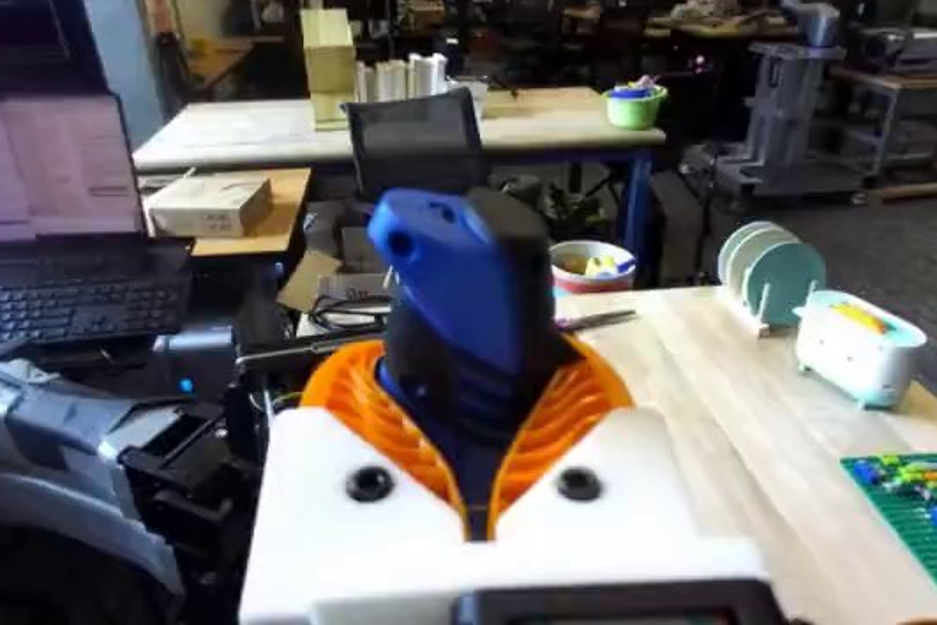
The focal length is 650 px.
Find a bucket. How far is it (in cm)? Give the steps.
Pixel: (632, 112)
Opposite edges: (607, 111), (658, 107)
Apparent size = sqrt((658 - 607)**2 + (111 - 107)**2) = 51 px
Actual size ~ 16.1 cm
Depth = focal length * actual size / apparent size = 650 * 16.1 / 51 = 205.2 cm
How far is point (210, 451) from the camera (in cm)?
38.9
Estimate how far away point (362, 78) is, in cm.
205.6
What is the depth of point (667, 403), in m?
0.71
